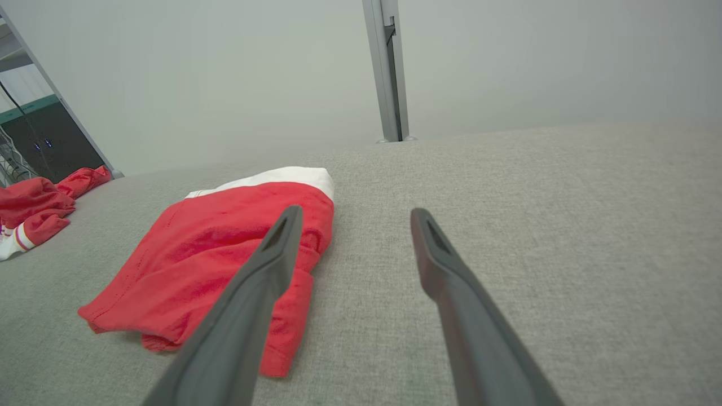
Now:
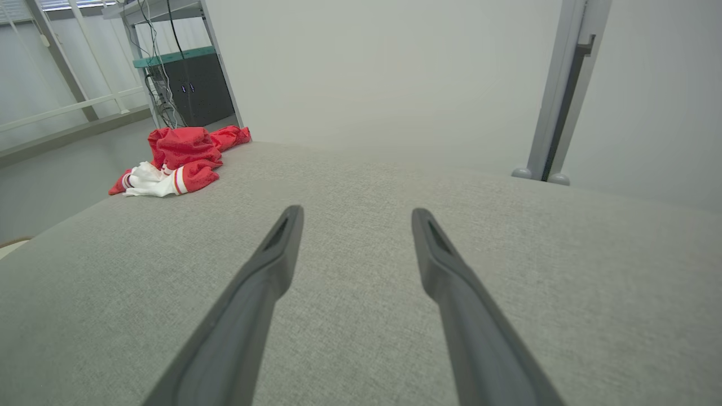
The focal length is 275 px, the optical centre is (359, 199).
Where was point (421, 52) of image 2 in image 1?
[263, 56]
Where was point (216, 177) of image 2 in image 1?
[67, 222]
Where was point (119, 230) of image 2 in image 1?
out of view
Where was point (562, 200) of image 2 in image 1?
[379, 152]
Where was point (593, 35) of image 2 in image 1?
[392, 16]
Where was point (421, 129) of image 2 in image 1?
[289, 126]
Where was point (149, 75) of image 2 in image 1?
out of view
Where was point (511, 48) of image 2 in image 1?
[336, 39]
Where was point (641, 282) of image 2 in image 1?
[416, 192]
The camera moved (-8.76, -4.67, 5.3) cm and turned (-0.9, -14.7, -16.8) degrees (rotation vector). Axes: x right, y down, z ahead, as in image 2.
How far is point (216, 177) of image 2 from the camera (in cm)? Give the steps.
Same point in image 1: (67, 222)
Lens distortion: too large to triangulate
Depth ≈ 41.5 cm
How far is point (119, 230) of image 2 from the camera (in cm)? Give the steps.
Same point in image 1: out of view, so can't triangulate
Depth ≈ 33.0 cm
